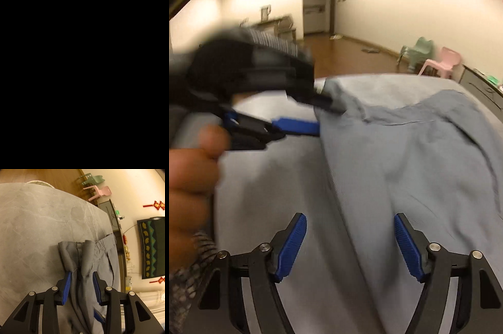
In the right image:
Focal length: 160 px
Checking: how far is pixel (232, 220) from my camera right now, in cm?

17.3 cm

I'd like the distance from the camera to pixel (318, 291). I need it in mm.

128 mm

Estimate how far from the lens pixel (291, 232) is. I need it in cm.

10.0 cm

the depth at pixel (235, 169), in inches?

8.8 in

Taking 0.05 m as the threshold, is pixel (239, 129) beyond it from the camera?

yep

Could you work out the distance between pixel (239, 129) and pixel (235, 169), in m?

0.133 m

